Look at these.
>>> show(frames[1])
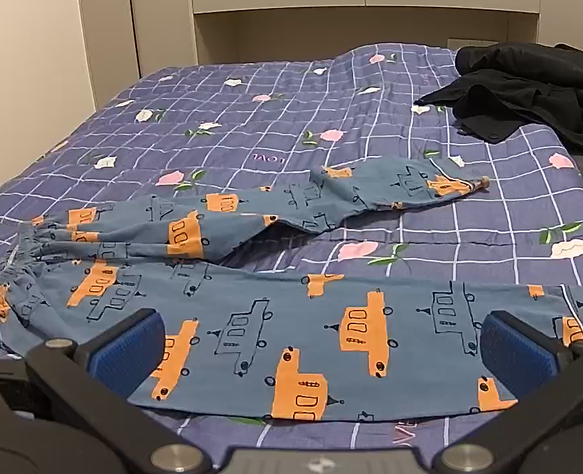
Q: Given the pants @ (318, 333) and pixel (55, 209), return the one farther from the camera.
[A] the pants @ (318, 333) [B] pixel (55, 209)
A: B
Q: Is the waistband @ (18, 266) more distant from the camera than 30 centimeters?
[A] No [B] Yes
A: B
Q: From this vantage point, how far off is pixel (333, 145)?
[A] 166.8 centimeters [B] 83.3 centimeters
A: B
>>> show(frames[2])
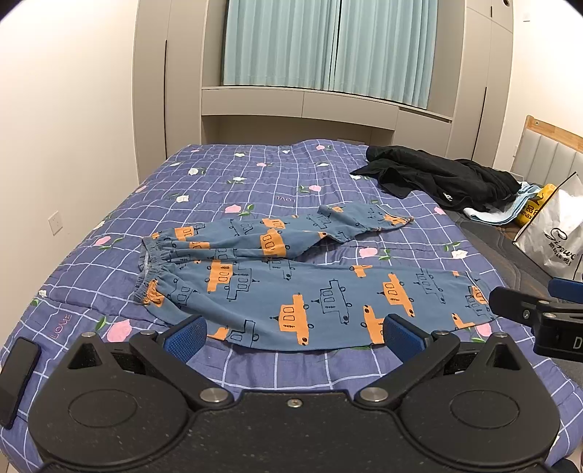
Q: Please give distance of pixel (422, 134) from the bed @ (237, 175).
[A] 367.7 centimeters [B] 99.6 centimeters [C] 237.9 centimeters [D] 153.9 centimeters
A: D
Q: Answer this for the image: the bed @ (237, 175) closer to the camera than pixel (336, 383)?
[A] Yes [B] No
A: B
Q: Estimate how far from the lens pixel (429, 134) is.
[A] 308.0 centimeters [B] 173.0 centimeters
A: B
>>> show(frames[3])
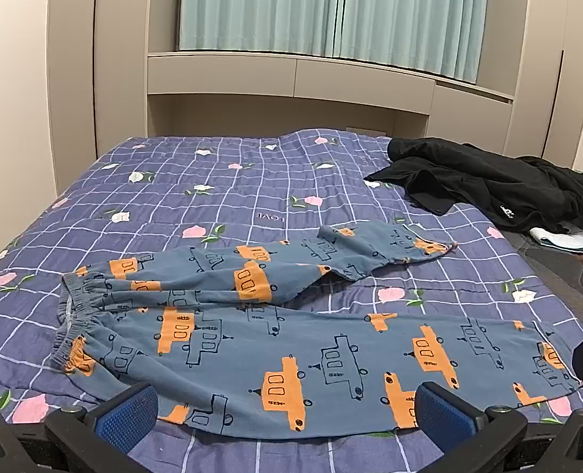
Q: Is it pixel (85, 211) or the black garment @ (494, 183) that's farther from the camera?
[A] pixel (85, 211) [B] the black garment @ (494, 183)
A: B
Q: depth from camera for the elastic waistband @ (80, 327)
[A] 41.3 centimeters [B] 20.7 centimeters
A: A
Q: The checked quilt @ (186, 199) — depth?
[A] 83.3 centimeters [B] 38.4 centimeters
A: A
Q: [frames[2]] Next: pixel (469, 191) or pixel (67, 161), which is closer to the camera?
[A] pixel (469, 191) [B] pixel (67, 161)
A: A
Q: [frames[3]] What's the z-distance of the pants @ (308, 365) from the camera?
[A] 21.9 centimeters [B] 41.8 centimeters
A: B
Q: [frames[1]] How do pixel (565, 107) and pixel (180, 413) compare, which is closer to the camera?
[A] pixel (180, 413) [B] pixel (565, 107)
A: A
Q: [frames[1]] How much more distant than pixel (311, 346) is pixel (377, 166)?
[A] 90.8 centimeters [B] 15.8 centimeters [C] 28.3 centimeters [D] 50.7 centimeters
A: C
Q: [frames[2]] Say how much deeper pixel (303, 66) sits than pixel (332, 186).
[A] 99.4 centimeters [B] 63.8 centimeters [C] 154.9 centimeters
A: A
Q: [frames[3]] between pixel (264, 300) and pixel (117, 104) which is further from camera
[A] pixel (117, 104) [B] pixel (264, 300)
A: A
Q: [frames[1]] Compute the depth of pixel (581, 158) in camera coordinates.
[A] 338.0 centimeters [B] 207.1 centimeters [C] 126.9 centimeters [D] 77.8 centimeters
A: D
